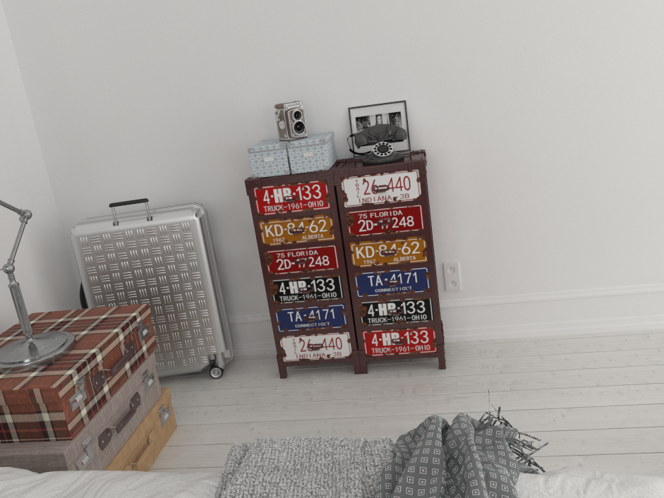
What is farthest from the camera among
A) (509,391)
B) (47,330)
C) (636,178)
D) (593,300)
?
(593,300)

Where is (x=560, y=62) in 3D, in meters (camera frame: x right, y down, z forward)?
(0.95, -0.77, 2.58)

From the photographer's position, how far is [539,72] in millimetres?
2600

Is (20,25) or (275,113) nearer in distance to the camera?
(275,113)

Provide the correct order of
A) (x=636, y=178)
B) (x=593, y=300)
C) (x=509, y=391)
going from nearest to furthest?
(x=509, y=391) → (x=636, y=178) → (x=593, y=300)

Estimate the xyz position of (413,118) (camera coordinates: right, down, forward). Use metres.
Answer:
(0.36, -0.57, 2.73)

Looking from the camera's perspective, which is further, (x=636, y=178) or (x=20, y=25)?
(x=20, y=25)

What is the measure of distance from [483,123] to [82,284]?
6.30ft

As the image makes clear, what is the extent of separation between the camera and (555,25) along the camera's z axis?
99.9 inches

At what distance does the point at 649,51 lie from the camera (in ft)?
8.26

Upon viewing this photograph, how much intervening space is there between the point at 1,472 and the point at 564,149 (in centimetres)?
235

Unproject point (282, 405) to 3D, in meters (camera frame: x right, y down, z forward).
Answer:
(-0.21, 0.66, 2.66)

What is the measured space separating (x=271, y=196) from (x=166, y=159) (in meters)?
0.65

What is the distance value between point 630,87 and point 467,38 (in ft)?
2.29

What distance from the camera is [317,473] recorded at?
1.26 m

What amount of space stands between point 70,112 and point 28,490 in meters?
2.01

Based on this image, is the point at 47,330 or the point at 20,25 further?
the point at 20,25

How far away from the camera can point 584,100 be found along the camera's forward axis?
2.61 m

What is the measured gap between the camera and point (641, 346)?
270 centimetres

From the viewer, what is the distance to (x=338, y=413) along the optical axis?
2.54 m

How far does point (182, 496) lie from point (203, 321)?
1.63 meters

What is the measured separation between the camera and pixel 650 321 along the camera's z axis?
112 inches

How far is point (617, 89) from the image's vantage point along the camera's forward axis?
258 centimetres
